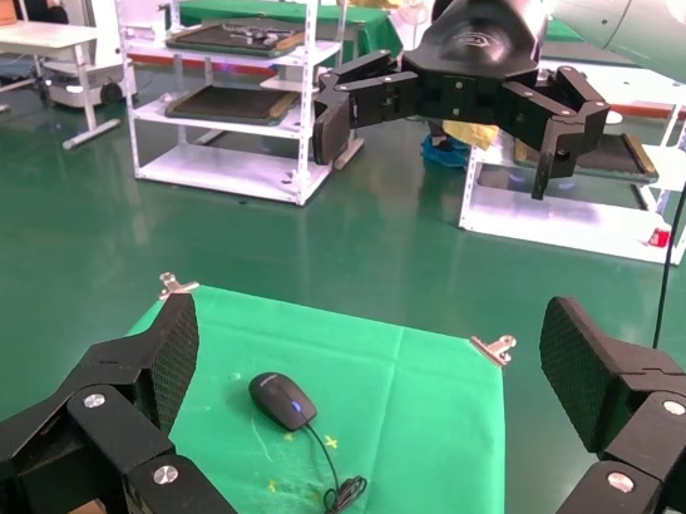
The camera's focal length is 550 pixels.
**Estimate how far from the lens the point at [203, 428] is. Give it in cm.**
Approximately 73cm.

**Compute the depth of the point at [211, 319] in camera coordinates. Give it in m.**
Maybe 0.94m.

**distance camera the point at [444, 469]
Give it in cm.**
Around 70cm.

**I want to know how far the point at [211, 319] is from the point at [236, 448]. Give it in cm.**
roughly 29cm

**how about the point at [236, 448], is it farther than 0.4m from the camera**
yes

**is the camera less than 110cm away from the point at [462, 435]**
yes

